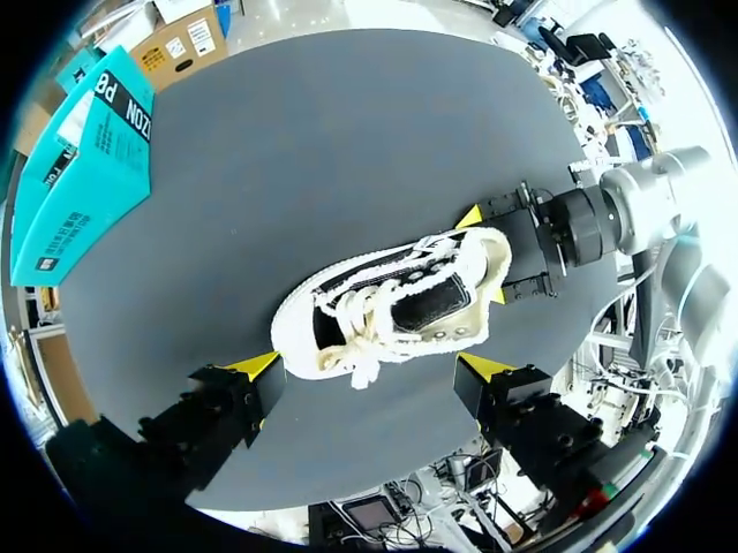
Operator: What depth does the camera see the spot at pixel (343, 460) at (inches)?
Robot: Roughly 9.6 in from the viewpoint.
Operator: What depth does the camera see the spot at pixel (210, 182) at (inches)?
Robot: Roughly 8.8 in from the viewpoint.
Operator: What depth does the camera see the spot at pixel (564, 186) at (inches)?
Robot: Roughly 13.0 in from the viewpoint.
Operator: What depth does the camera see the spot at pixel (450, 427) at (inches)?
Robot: Roughly 10.7 in from the viewpoint.
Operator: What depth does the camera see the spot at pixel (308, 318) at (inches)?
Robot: Roughly 7.7 in from the viewpoint.
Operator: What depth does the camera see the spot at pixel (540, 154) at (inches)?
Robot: Roughly 12.6 in from the viewpoint.
